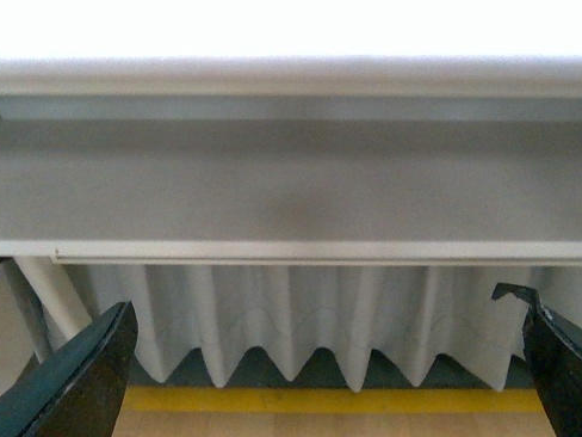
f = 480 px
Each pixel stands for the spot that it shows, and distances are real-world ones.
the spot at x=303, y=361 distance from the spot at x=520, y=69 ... 733 mm
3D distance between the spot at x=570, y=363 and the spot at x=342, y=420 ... 808 mm
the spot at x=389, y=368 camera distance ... 887 mm
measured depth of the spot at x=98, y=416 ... 83 mm
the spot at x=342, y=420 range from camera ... 825 mm
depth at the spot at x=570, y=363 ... 85 mm
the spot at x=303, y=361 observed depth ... 869 mm
